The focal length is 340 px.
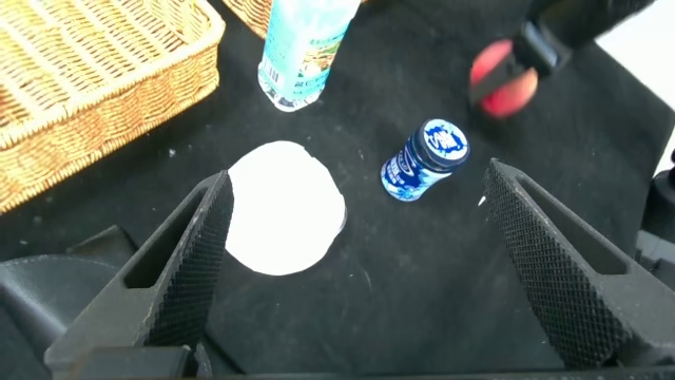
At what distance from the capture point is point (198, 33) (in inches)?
11.54

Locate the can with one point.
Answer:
(424,159)

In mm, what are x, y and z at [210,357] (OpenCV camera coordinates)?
(-83, 116, 232)

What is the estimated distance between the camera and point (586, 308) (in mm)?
75

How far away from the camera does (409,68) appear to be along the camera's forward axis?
0.427 m

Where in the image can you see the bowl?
(285, 207)

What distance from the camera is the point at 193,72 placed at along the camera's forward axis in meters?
0.280

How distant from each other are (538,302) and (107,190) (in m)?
0.281

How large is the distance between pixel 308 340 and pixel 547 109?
1.511 ft

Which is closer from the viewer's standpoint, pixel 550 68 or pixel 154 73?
pixel 154 73

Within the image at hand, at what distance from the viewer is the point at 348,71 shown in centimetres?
39.1

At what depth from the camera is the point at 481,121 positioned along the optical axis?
0.429 metres

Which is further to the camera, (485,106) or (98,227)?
(485,106)

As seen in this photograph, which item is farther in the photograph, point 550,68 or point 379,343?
point 550,68

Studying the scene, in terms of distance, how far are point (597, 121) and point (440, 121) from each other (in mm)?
388

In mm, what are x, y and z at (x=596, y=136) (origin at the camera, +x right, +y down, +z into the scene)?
(391, -77, 497)

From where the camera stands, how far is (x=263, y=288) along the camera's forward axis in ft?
0.866

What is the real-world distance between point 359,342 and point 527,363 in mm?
166

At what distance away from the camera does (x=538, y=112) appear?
1.560 feet
